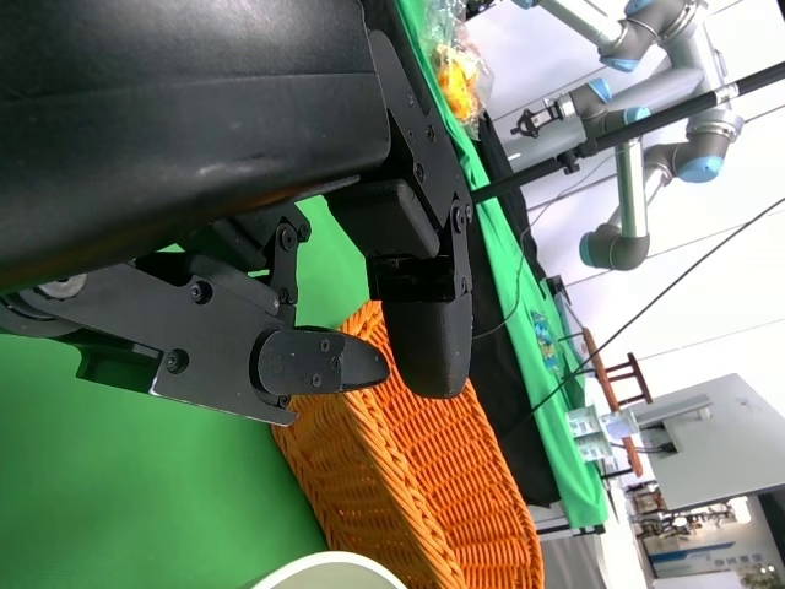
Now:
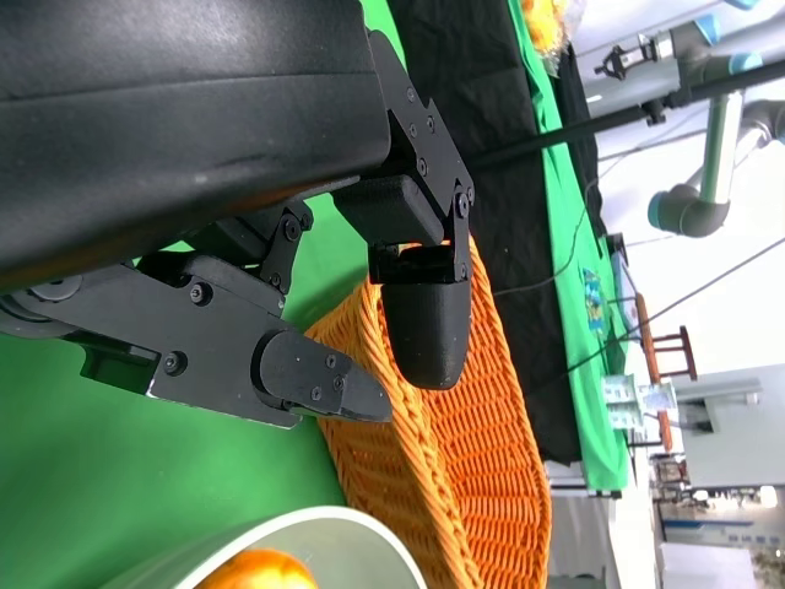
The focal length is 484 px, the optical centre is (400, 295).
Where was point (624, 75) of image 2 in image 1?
[537, 133]
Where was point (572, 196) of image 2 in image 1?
[509, 244]
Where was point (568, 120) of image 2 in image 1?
[494, 177]
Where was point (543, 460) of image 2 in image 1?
[524, 500]
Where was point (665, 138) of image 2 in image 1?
[581, 185]
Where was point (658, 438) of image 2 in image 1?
[628, 466]
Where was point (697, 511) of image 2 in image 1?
[680, 539]
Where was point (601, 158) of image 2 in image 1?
[529, 209]
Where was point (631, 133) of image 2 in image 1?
[551, 182]
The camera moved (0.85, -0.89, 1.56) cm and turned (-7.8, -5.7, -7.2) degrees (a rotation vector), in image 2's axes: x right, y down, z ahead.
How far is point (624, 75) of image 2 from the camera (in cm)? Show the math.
Same point in image 1: (537, 133)
Lens distortion: small
With the camera's turn undone = (537, 133) rotated by (7.8, 5.7, 7.2) degrees = (626, 72)
Disparity in y = 72 - 75 = -3 px, too small to triangulate
Depth by eye ≈ 121.1 cm
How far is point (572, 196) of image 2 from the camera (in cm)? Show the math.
Same point in image 1: (509, 244)
Lens distortion: small
With the camera's turn undone = (509, 244) rotated by (7.8, 5.7, 7.2) degrees = (574, 192)
Disparity in y = 192 - 196 = -4 px, too small to triangulate
Depth by eye ≈ 87.0 cm
